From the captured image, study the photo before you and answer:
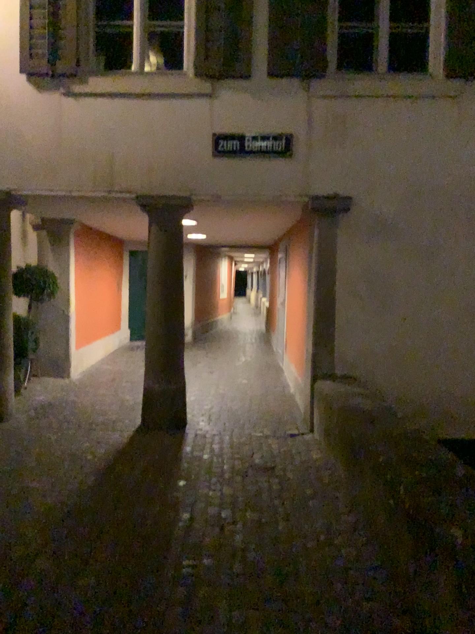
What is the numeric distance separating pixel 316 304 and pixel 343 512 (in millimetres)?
2078

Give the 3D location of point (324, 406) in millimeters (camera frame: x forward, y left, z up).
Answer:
(4672, -784, -859)

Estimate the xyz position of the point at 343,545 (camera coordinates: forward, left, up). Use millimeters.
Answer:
(3062, -630, -1375)

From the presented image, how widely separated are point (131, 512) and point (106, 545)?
0.41m

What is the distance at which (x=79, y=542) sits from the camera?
9.81ft

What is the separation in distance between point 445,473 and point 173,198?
3416 millimetres

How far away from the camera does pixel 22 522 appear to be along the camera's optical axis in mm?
3150

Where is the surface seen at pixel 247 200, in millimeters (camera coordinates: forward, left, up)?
(4988, -104, 1044)

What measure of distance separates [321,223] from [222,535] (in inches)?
116

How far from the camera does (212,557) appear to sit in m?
2.88

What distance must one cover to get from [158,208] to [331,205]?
163 centimetres

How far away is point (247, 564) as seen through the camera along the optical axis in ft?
9.27

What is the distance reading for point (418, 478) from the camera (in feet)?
8.56

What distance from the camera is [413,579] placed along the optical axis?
8.02 feet

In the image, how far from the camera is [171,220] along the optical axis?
4.96m

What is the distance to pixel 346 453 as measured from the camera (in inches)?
139

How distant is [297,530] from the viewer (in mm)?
3234
